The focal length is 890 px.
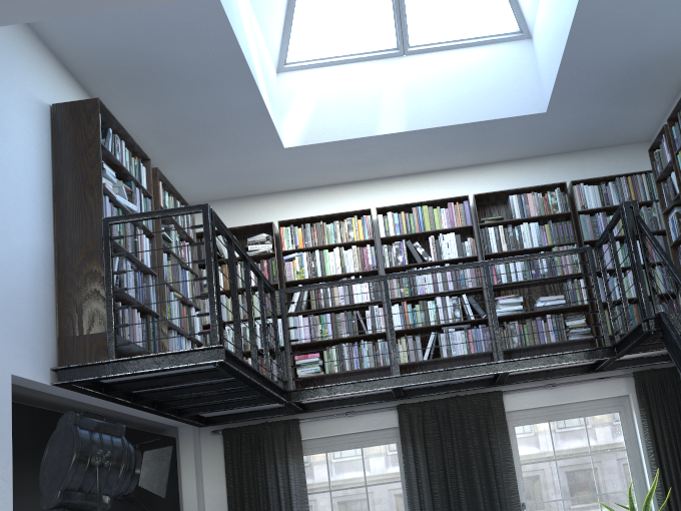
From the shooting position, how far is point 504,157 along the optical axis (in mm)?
8276

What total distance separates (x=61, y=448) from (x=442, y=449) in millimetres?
4593

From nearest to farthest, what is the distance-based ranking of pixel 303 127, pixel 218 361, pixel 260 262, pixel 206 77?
pixel 218 361
pixel 206 77
pixel 303 127
pixel 260 262

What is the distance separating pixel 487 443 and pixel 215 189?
132 inches

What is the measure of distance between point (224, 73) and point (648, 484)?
16.1 feet

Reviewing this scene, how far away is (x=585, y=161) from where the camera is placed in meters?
8.29

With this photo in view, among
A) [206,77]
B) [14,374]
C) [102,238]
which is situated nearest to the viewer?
[14,374]

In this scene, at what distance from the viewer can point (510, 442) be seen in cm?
764

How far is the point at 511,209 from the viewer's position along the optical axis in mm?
7981

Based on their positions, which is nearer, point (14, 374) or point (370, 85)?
point (14, 374)

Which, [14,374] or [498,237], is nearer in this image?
[14,374]

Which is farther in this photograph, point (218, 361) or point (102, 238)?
point (102, 238)

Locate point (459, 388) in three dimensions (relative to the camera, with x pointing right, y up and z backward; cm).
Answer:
(105, -117, -781)

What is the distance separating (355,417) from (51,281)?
137 inches

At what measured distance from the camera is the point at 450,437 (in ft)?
25.2

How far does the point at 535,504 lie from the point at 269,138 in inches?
153

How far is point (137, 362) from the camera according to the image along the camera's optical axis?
4978 mm

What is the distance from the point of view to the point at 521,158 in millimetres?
8345

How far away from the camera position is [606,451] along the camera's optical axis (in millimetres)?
7724

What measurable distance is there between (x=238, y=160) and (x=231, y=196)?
88 centimetres

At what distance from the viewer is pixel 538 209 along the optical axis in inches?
313

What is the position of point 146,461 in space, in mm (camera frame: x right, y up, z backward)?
(-790, -842, -3712)

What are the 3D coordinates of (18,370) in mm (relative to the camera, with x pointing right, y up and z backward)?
(-1614, -576, -4605)
